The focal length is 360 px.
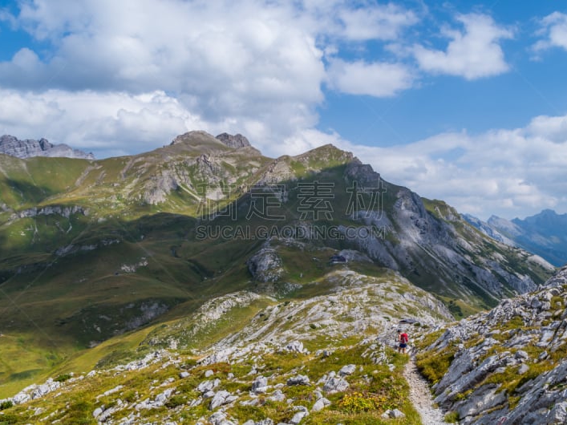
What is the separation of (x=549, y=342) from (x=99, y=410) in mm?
40780

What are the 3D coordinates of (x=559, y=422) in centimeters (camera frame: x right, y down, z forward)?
(1057, 808, 1351)

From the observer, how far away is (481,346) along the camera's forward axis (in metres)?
29.5

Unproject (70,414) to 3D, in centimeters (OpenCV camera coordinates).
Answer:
(-2124, 2015, 3613)

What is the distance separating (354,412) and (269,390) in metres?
11.0

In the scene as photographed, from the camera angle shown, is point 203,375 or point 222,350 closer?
point 203,375

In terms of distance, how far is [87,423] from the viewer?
33.6m

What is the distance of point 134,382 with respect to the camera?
152ft

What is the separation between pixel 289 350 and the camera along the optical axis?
5375 cm

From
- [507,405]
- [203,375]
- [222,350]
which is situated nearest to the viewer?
[507,405]

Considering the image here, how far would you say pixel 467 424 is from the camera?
19512mm

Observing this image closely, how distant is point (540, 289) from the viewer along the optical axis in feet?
150

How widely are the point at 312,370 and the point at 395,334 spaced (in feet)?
76.5

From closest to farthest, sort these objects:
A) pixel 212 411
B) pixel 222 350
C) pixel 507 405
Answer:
pixel 507 405 < pixel 212 411 < pixel 222 350

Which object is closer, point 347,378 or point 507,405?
point 507,405

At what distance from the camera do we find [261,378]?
114ft

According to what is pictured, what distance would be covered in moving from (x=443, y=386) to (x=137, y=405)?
92.8 feet

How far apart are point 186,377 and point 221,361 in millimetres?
8786

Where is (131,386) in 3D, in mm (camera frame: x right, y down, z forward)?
(-19069, 21809, 45271)

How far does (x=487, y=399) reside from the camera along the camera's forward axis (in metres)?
20.7

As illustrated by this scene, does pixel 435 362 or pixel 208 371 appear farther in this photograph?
pixel 208 371

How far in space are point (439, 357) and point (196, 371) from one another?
93.4ft

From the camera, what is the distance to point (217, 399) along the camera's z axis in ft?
104
